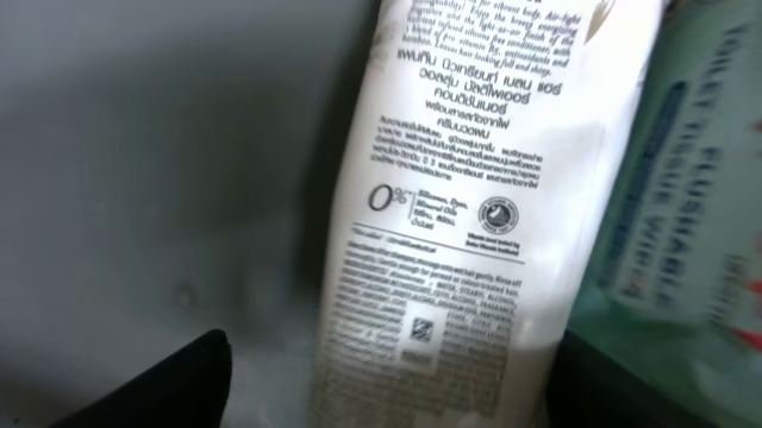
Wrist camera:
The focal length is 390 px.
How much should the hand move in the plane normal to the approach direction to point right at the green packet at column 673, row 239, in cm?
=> 6.0 cm to the right, then 3.4 cm up
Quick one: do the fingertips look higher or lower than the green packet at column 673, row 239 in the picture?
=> lower
